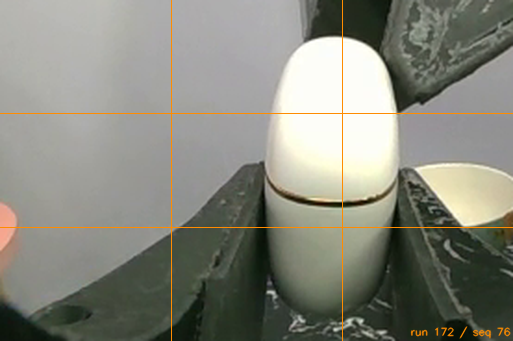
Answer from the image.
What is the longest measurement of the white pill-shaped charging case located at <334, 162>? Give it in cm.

4.9 centimeters

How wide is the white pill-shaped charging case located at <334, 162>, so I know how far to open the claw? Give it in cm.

2.1 centimeters

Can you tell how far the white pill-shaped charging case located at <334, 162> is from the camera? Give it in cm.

11.2 centimeters

